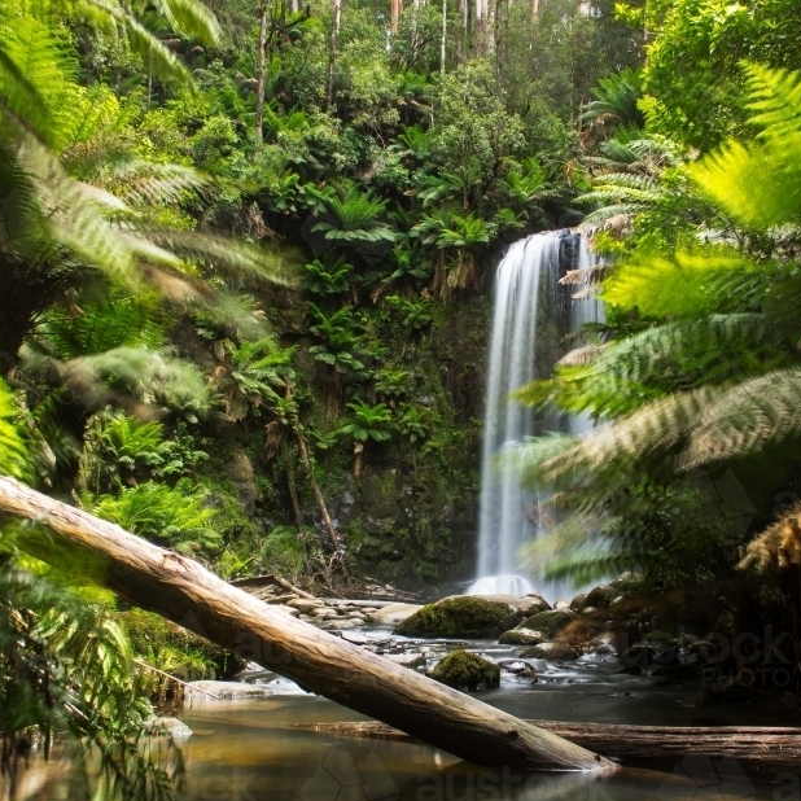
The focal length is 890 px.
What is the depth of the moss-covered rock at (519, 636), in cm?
695.3
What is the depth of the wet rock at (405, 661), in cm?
598.8
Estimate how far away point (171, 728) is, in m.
3.817
